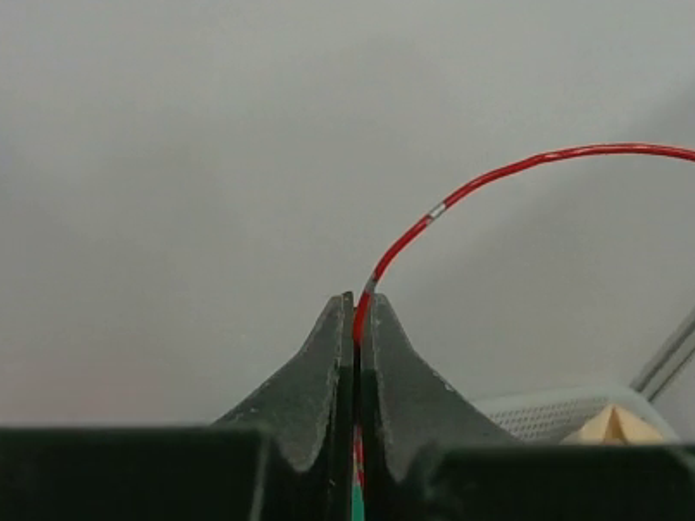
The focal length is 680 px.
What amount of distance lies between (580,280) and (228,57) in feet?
1.53

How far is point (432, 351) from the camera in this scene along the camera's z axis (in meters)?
0.74

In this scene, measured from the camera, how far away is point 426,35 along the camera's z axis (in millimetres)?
477

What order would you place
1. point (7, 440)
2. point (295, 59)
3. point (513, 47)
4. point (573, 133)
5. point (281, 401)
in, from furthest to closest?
point (573, 133)
point (513, 47)
point (295, 59)
point (281, 401)
point (7, 440)

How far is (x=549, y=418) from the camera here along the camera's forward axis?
33.70 inches

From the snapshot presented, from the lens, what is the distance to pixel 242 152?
19.57 inches

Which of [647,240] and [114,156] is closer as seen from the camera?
[114,156]

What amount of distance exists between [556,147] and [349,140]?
0.20 m

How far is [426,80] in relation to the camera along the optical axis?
0.50 meters

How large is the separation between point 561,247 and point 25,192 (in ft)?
1.61

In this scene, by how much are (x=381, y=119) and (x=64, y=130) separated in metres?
0.23

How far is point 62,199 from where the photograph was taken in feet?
1.57

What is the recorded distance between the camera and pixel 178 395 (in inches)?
26.11

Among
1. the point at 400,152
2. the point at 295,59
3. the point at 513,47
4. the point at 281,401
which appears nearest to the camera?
the point at 281,401

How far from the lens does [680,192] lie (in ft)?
2.22

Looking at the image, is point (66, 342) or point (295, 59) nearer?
point (295, 59)

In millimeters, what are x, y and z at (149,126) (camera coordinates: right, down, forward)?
(-135, -91, 461)

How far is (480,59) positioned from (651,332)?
20.09 inches

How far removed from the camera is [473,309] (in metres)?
0.71

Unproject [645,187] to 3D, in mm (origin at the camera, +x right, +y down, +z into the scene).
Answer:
(296, -73, 658)

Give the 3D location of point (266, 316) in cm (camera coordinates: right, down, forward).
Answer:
(-7.4, 5.1, 62.6)

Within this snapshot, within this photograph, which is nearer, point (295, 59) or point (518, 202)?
point (295, 59)

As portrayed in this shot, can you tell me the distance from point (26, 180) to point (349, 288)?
0.953 feet
